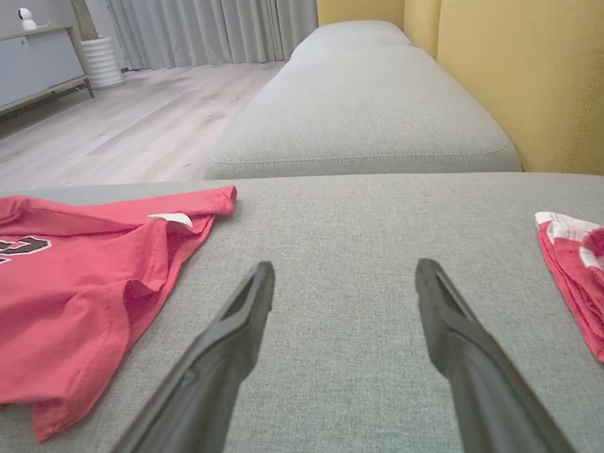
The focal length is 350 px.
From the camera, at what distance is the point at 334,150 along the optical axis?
577mm

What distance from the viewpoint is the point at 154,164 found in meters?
1.55

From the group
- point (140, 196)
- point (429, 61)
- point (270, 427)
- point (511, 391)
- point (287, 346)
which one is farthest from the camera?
point (429, 61)

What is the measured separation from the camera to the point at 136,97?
2.71 meters

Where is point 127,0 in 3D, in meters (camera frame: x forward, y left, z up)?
(3.499, 1.625, 2.111)

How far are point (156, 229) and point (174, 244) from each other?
0.72 inches

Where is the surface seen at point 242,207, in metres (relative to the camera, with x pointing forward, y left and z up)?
(0.362, 0.059, 0.018)

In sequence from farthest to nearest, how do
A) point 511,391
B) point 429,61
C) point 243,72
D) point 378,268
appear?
point 243,72 > point 429,61 > point 378,268 > point 511,391

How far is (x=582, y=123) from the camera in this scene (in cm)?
46.4

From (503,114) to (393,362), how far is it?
0.67 metres

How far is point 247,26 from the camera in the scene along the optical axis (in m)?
3.43

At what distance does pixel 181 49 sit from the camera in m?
3.65

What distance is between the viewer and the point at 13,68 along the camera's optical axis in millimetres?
2208

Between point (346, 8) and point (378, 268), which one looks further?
point (346, 8)

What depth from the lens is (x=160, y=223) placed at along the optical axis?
0.29 metres

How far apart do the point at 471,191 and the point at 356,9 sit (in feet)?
8.41

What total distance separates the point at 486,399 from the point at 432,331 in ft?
0.08

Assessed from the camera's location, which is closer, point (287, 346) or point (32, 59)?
point (287, 346)

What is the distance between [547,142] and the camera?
0.52 m

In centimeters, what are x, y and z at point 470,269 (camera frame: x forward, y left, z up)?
(24.8, -12.5, -3.2)

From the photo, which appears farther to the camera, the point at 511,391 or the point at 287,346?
the point at 287,346

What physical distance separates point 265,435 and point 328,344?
60 mm

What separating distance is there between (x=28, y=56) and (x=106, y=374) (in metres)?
2.84
